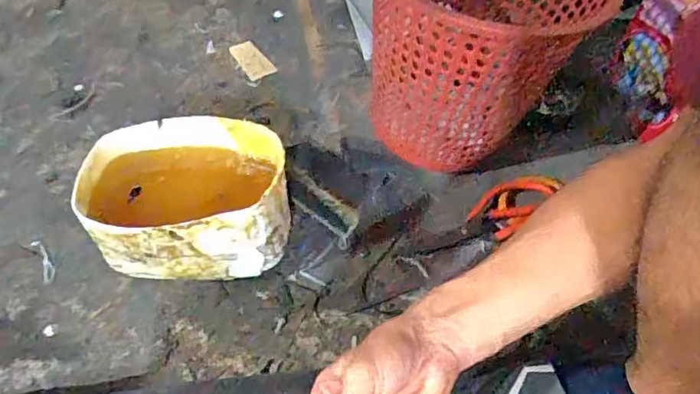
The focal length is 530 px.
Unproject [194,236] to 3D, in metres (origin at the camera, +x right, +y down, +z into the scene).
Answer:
(-0.141, 0.036, 0.483)

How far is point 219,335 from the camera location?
0.542 metres

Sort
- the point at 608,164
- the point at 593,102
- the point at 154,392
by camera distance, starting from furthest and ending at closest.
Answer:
the point at 593,102 > the point at 154,392 > the point at 608,164

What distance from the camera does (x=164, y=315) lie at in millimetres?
552

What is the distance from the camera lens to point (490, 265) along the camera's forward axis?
0.398 metres

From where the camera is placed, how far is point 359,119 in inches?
29.37

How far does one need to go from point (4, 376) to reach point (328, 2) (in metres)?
0.671

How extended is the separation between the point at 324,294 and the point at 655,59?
50.7 cm

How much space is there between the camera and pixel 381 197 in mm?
633

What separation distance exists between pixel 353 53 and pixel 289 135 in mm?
187

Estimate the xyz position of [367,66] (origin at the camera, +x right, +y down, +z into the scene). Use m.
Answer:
(0.026, -0.191, 0.778)

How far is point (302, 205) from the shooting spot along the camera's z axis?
0.598 m

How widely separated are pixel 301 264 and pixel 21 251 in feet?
1.010

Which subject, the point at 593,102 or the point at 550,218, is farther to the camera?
the point at 593,102

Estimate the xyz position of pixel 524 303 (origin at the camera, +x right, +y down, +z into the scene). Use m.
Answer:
(0.127, 0.078, 0.388)

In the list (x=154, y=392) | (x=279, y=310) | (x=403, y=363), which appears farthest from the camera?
(x=279, y=310)

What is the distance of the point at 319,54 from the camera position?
790 millimetres

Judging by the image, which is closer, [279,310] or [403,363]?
[403,363]

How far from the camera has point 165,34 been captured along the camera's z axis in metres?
0.830

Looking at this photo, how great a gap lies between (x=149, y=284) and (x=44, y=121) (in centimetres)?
30.3

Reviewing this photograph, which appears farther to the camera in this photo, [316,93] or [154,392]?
[316,93]

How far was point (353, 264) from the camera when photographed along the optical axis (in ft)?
1.935

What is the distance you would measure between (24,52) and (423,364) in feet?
2.421
